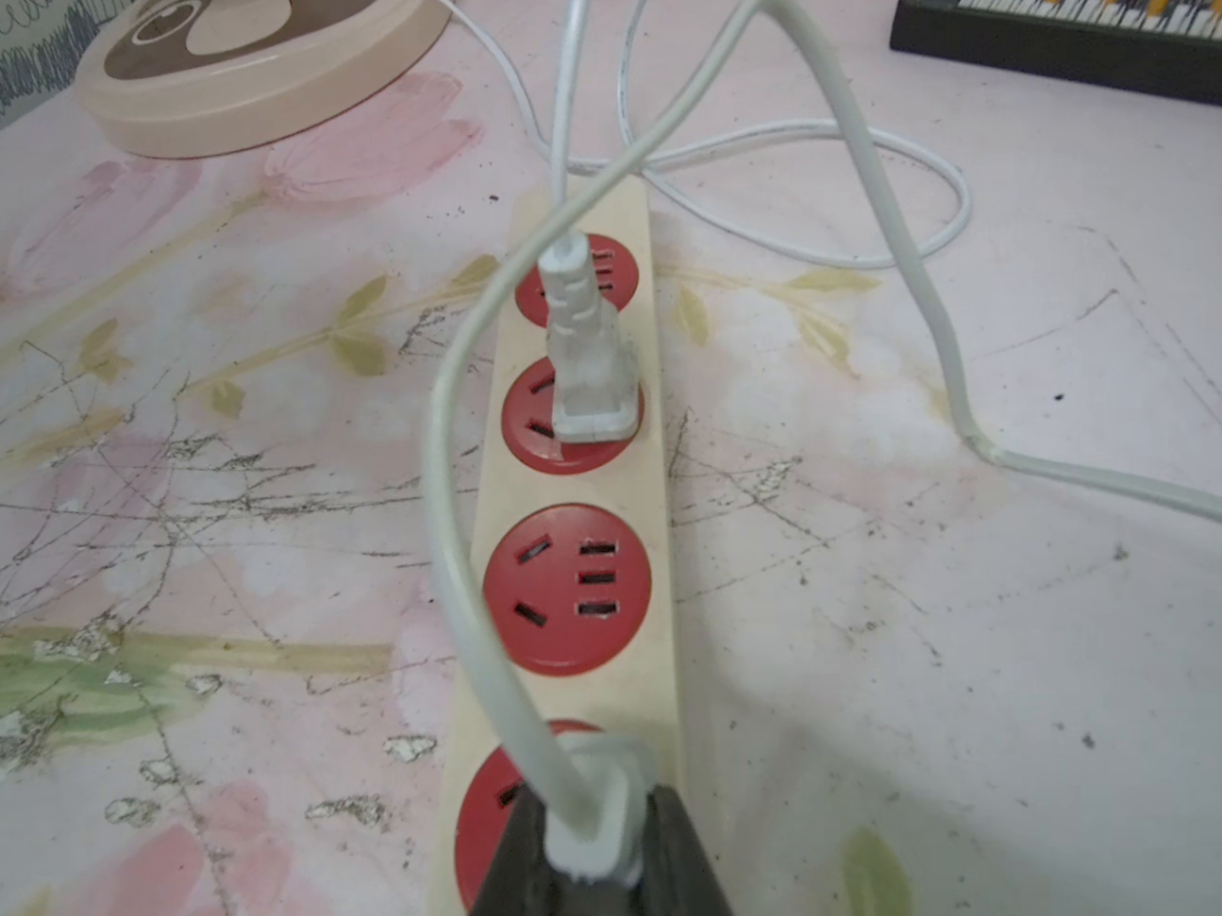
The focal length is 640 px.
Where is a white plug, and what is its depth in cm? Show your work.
Location: (589, 351)
Edges: (547, 339), (620, 332)
Size in the image = sqrt((620 - 547)^2 + (339 - 332)^2) = 73 px
Physical size: about 1.6 cm
Distance from the camera = focal length * physical size / size in the image = 640 * 1.6 / 73 = 14.0 cm
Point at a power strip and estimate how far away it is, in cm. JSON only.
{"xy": [620, 693], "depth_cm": 12.4}
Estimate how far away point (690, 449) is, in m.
0.19
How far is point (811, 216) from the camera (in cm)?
23.1
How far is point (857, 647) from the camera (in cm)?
15.0
